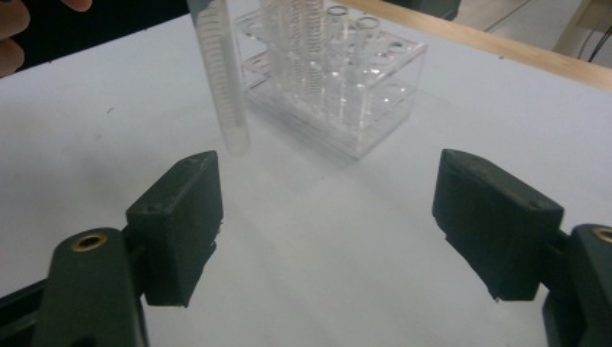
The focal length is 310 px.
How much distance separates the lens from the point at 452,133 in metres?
0.28

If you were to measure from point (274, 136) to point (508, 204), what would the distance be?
23.2 cm

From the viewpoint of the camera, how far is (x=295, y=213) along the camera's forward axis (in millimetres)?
232

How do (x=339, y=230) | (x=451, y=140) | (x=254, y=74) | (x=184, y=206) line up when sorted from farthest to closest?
(x=254, y=74)
(x=451, y=140)
(x=339, y=230)
(x=184, y=206)

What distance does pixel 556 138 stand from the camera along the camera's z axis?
0.28m

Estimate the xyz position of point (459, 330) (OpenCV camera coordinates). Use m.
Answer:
(0.087, 0.089, 0.177)

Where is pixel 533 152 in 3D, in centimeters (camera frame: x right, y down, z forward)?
(19.5, -1.8, 26.6)

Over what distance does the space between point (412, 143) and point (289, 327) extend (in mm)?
182

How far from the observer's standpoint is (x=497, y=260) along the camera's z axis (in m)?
0.08

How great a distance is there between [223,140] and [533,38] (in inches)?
87.99

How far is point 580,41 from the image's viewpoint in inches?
47.15

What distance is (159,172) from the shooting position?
0.856ft

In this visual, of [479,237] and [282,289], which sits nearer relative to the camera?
[479,237]

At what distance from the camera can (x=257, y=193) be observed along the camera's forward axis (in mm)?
245

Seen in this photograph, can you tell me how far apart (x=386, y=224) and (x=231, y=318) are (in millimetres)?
119

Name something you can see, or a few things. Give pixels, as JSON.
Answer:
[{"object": "tube", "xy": [221, 87]}]

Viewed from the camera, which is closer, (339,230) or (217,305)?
(217,305)

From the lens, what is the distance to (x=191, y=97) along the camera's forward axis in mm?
331
